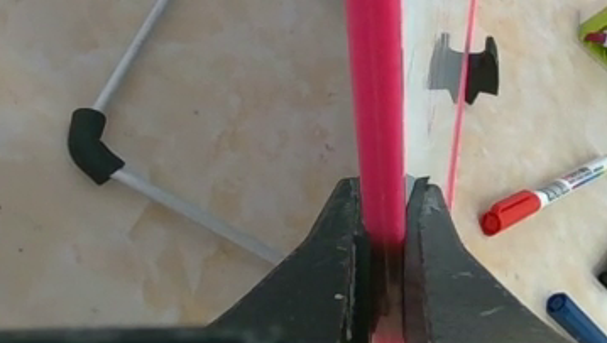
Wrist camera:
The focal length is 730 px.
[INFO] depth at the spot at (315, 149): 30.8cm
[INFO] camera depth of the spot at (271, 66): 31.3cm
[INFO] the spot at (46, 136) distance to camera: 24.3cm
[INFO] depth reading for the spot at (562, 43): 48.0cm
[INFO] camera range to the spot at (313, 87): 32.3cm
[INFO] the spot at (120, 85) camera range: 26.7cm
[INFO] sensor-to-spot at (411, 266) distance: 10.6cm
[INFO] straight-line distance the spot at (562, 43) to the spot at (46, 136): 35.9cm
